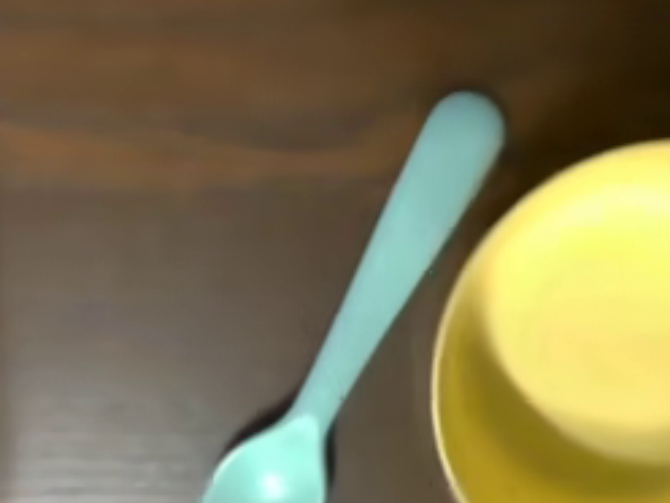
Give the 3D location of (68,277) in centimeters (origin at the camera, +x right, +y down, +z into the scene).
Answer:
(-7.5, 0.7, 25.2)

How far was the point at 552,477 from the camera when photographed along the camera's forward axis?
0.816 ft

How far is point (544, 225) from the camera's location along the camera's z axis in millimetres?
247

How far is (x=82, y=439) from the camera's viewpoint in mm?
257

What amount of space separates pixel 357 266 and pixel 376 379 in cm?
3.4

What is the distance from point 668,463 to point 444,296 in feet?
0.273

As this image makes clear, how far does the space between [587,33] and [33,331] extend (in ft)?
0.583

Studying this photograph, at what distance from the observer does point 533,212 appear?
233 millimetres

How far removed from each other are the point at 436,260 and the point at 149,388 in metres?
0.090

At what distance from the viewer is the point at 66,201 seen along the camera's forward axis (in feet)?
0.819

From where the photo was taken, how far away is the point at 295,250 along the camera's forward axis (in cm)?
25.1

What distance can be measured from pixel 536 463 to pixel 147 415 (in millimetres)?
113

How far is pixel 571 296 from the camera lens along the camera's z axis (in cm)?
25.0

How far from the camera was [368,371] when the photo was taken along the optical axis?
0.254 metres

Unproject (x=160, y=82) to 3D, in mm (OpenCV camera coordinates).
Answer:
(-48, -46, 246)

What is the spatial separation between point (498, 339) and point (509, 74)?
0.247 ft

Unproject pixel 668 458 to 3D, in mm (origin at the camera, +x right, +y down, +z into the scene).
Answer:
(99, 61, 253)

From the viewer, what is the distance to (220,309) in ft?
0.829
